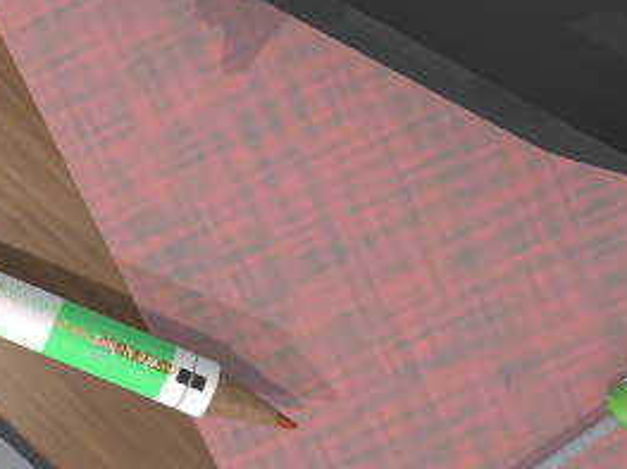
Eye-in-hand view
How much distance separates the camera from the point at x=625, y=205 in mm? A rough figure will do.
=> 325 millimetres
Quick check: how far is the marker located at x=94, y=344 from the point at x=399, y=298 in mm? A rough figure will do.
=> 101 millimetres
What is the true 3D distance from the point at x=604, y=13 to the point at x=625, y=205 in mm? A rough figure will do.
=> 62 millimetres
